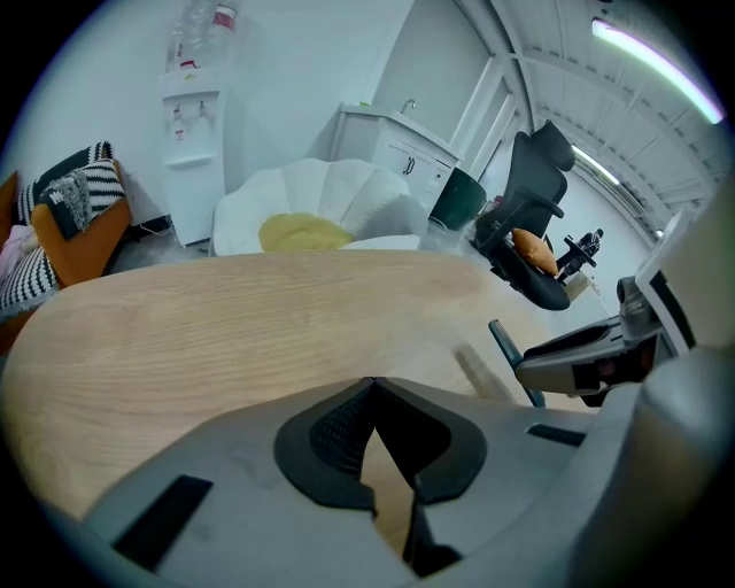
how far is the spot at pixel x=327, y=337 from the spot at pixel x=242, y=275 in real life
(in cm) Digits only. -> 10.7
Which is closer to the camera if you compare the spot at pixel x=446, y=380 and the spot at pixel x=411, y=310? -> spot at pixel x=446, y=380
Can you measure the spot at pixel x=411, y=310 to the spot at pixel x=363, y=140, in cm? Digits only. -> 112.5
